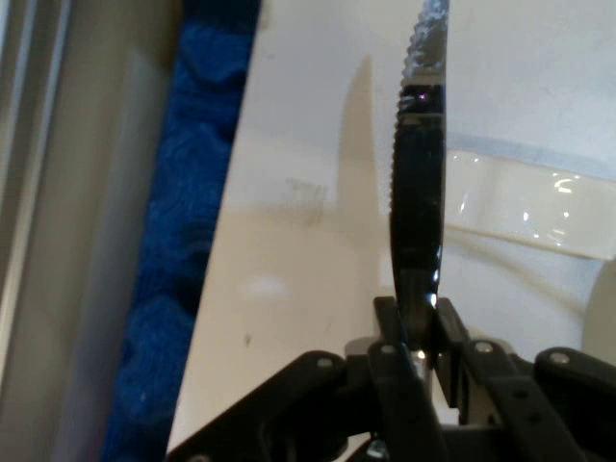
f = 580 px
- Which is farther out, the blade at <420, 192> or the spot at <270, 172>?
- I think the spot at <270, 172>.
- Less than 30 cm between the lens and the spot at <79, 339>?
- nope
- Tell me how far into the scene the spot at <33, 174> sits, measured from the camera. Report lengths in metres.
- Roughly 0.329 m.
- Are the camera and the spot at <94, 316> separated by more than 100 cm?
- nope
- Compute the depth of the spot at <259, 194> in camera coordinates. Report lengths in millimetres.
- Looks like 265 mm.
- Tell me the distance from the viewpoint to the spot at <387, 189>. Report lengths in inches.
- Roughly 10.1 in from the viewpoint.
